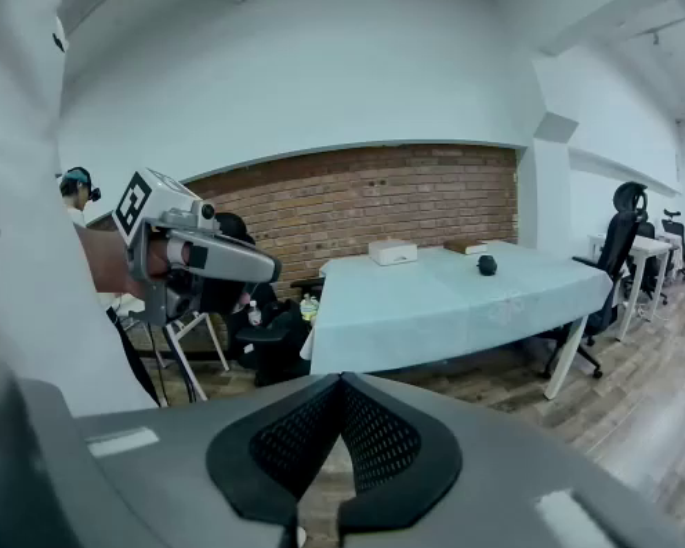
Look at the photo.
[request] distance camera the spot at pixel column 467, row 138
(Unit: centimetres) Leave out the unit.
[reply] 103.4
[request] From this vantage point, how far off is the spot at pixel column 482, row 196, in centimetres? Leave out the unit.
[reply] 125.8
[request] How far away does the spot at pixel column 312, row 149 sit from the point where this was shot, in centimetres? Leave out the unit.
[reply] 109.3
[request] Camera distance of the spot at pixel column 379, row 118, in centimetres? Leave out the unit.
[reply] 101.7
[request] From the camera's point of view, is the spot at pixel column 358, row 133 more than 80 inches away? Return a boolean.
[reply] False
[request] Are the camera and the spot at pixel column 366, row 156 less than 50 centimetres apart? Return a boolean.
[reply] False
